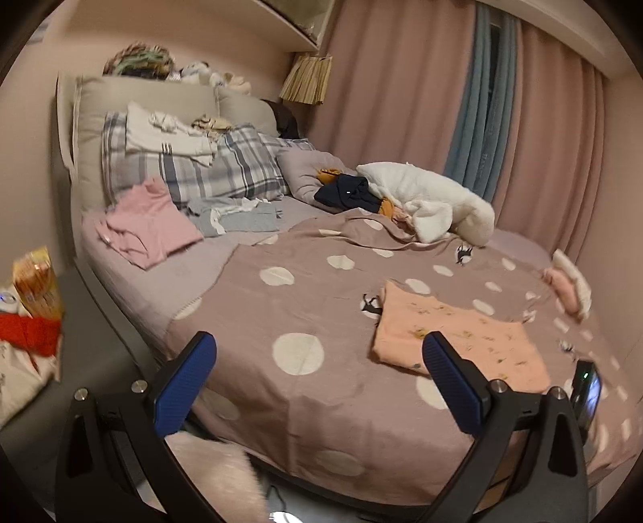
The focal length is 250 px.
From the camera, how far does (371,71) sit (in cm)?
125.9

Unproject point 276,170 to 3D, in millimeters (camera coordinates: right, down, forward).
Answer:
(-194, -386, 973)

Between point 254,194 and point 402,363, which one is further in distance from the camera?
point 254,194

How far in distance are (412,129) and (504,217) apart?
810 mm

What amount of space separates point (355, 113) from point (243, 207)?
121.3cm

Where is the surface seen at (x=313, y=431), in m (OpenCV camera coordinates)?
(-0.010, 0.192, 0.234)

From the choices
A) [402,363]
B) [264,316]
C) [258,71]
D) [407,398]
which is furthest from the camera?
[258,71]

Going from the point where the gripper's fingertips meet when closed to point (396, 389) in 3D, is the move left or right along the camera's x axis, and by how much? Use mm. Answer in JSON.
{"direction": "right", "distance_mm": 91}

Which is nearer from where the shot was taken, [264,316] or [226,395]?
[226,395]

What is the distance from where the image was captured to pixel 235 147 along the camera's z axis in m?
0.720

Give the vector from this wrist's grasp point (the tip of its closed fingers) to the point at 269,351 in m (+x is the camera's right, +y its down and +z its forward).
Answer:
(-0.064, 0.074, 0.154)

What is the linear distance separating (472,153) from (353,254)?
1234 millimetres

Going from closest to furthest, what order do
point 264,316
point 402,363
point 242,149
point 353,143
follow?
point 402,363, point 264,316, point 242,149, point 353,143

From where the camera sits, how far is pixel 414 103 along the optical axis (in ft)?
4.115

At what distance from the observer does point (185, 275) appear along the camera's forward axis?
0.370 meters

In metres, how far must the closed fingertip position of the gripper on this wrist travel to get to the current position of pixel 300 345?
0.189

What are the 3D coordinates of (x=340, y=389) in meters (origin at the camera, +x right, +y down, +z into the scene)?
(0.021, 0.144, 0.255)

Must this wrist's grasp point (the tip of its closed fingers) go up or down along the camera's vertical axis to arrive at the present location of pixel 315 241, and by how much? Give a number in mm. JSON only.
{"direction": "up", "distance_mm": 87}

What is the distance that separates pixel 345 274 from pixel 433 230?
1.400 feet

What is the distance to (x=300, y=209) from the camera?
2.881ft

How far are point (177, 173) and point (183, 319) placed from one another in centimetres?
42.4

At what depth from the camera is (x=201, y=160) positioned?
589 mm

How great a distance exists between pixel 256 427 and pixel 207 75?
1339mm

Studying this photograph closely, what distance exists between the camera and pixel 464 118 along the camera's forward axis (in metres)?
1.160

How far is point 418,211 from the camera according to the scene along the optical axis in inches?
30.96

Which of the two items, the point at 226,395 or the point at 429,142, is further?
the point at 429,142

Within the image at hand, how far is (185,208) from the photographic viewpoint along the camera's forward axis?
0.544 m
